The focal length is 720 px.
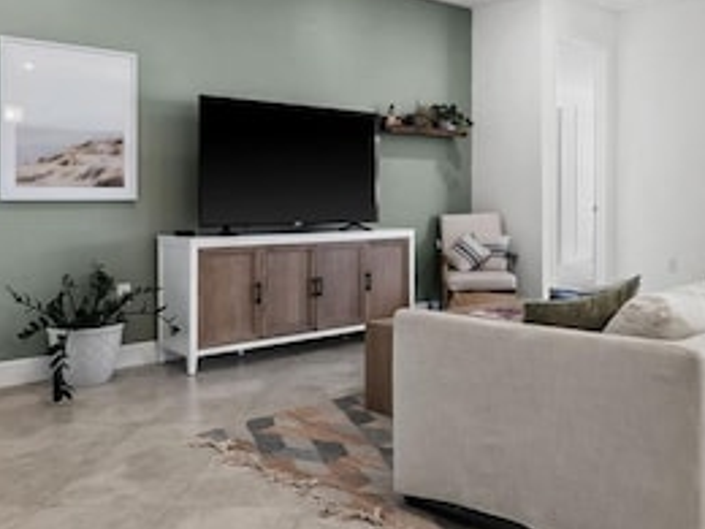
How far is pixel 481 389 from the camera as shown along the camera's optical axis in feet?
7.41

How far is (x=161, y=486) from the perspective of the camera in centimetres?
289

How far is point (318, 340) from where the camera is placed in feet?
18.3

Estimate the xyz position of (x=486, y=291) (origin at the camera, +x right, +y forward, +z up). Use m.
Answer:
(1.12, 5.83, -0.20)

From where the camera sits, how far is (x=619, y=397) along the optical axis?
1.91 metres

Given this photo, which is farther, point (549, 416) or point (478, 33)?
point (478, 33)

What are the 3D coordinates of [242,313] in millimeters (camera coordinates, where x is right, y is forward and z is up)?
(-678, 4810, -292)

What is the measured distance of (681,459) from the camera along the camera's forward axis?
70.4 inches

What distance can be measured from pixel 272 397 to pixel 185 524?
1526 millimetres

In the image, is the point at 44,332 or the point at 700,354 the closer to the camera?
the point at 700,354

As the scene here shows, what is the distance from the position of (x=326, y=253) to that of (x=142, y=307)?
4.13 feet

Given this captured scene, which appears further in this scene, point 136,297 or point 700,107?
point 700,107

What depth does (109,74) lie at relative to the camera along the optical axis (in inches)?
183

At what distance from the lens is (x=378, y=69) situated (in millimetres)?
6013

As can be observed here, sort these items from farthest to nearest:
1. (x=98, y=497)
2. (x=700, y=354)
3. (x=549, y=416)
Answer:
1. (x=98, y=497)
2. (x=549, y=416)
3. (x=700, y=354)

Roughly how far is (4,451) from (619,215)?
5553 millimetres

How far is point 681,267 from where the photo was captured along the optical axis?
6.37 meters

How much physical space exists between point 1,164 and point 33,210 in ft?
1.05

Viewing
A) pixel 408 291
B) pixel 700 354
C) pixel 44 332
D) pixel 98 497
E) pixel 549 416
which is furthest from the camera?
pixel 408 291

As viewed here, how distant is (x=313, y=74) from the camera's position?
562 cm

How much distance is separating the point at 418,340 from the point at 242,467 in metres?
1.04

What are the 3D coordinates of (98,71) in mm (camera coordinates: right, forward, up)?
(-1560, 4622, 1226)

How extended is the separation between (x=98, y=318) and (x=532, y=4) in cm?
436
